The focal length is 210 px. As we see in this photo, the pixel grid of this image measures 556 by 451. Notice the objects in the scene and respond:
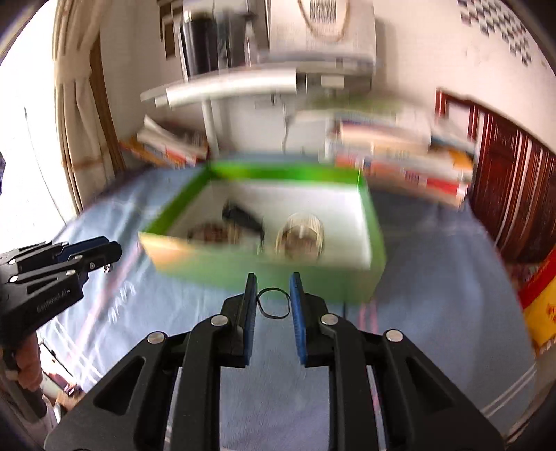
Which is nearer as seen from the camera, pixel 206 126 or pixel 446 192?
pixel 446 192

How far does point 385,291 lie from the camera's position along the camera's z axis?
229 millimetres

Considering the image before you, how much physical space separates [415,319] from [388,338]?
19.1 cm

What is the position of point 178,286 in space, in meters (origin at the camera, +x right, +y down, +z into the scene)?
(-0.129, 0.081, 0.259)

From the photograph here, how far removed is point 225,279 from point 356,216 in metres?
0.236

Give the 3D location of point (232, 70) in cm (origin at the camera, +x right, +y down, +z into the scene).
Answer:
(-7.0, -26.1, 28.6)

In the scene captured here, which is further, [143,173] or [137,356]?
[143,173]

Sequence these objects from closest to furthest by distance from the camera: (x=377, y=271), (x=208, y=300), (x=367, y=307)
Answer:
(x=377, y=271), (x=367, y=307), (x=208, y=300)

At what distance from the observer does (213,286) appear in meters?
0.255

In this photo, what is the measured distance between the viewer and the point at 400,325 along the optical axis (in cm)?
19.2

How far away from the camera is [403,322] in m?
0.193

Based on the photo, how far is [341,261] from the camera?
0.272 m

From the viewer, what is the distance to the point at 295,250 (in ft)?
0.906

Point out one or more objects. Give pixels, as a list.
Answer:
- thin black band (273, 304)
- curtained window (70, 103)

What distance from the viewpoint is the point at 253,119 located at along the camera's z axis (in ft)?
1.981

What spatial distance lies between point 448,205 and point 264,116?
0.554 m

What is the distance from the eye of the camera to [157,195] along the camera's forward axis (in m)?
0.463

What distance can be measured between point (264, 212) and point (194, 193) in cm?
12.8
